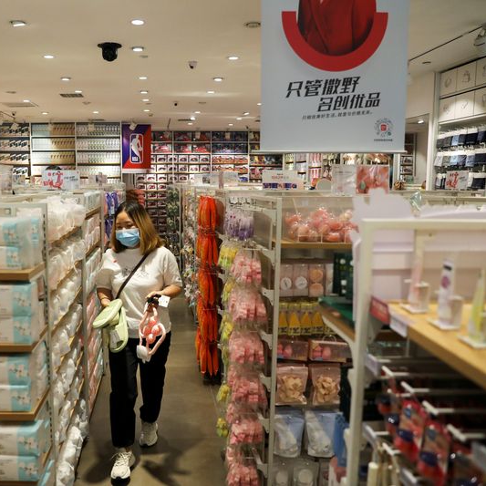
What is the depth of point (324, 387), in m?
3.029
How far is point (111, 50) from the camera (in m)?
6.676
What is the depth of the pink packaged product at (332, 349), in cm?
302.9
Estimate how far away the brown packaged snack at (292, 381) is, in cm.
301.4
